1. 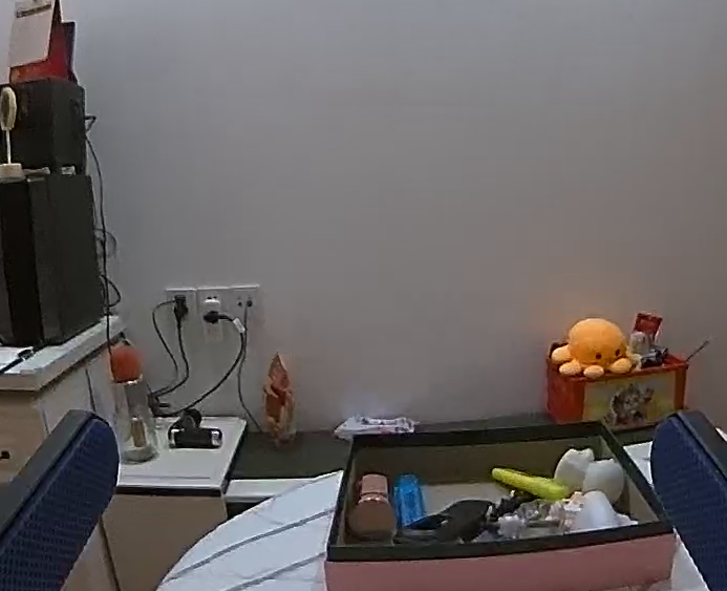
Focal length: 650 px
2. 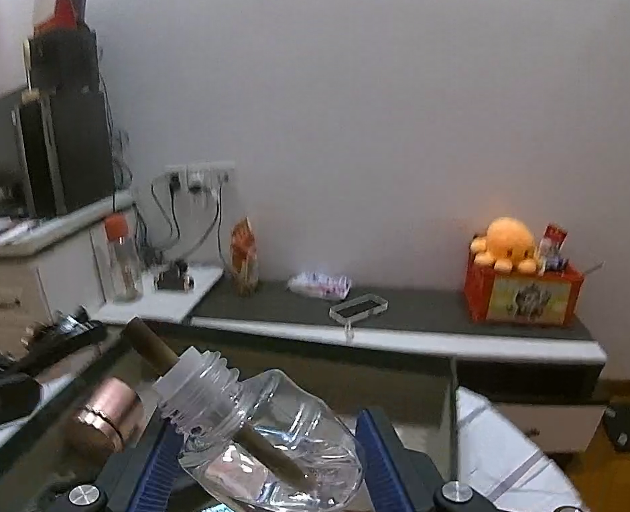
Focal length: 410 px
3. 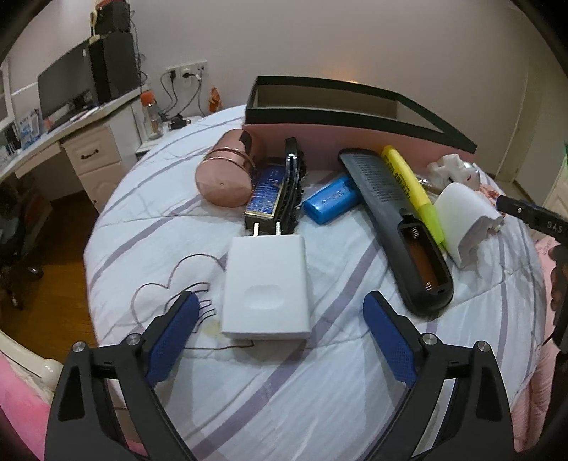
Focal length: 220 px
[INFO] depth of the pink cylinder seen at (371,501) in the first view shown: 0.6 metres
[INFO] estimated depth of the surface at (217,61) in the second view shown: 1.1 metres
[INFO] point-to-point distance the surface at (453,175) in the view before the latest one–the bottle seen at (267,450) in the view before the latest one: 1.2 metres
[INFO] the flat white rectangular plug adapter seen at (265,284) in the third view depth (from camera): 0.1 metres
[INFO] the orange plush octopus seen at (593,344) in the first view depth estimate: 1.5 metres
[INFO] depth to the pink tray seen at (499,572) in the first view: 0.5 metres
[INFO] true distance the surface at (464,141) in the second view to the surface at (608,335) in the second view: 0.9 metres
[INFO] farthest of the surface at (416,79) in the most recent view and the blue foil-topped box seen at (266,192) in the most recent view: The surface at (416,79) in the most recent view
